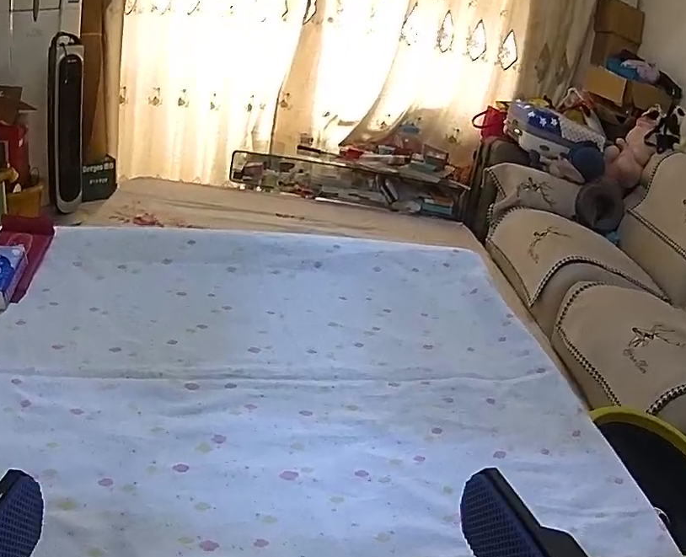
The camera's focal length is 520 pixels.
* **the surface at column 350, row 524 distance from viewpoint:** 28.3 centimetres
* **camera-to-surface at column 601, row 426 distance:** 52.7 centimetres
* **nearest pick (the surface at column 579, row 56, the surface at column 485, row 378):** the surface at column 485, row 378
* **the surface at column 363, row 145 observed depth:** 285.9 centimetres
